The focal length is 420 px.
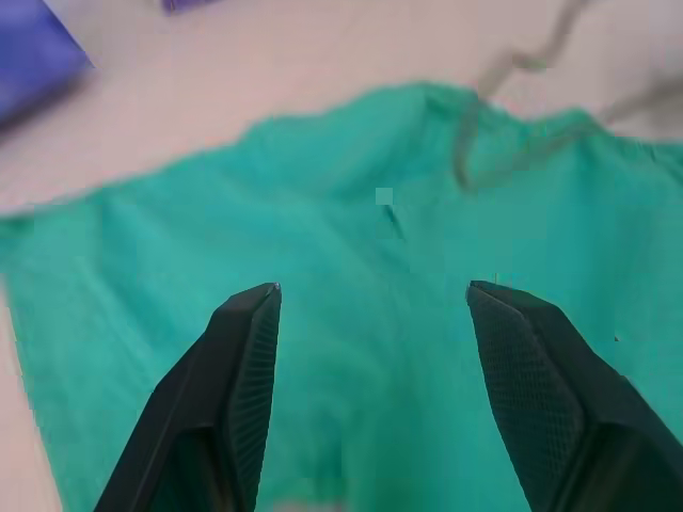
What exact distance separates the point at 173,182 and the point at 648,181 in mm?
303

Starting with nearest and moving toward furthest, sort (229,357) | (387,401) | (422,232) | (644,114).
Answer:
(229,357)
(387,401)
(422,232)
(644,114)

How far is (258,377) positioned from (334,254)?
156mm

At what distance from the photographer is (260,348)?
3.17 inches

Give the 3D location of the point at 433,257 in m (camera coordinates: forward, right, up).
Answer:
(0.223, 0.049, 0.001)

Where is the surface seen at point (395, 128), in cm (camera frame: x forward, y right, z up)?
(29.1, 3.7, 9.2)

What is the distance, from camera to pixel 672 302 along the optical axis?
0.197 meters

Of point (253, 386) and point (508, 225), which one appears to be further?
point (508, 225)

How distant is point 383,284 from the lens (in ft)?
0.709

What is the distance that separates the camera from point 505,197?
244 mm

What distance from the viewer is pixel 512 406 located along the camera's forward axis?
0.258 feet

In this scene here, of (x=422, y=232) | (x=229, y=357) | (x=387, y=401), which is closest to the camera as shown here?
(x=229, y=357)

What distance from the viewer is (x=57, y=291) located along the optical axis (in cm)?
24.1

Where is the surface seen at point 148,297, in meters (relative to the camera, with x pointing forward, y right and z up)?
(0.229, -0.105, -0.020)

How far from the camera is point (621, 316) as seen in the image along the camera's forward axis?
195mm

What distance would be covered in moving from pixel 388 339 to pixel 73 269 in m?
0.193

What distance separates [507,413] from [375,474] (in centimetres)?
10.4

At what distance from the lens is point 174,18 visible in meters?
0.541

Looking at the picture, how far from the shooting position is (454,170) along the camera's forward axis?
268mm

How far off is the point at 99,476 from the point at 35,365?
0.075 metres

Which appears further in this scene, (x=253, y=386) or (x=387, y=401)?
(x=387, y=401)

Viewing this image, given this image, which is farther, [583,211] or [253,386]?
[583,211]

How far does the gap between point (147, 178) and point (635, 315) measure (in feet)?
1.025
